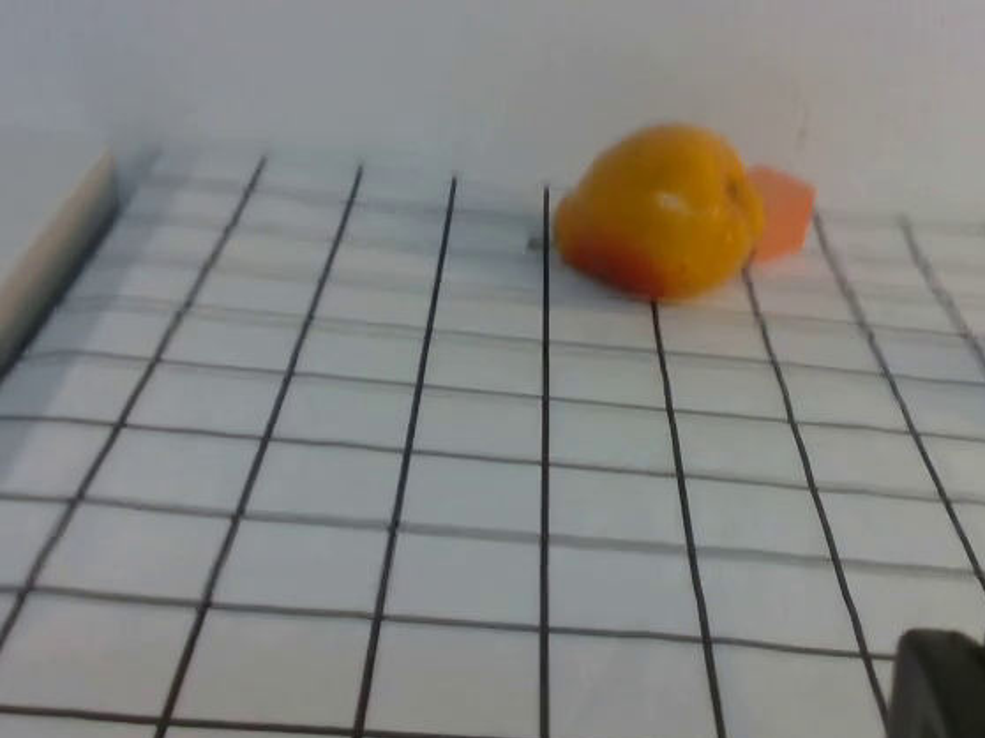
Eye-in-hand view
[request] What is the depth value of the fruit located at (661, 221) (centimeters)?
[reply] approx. 44.3 centimeters
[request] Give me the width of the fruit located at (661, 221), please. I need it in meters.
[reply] approx. 0.086 meters
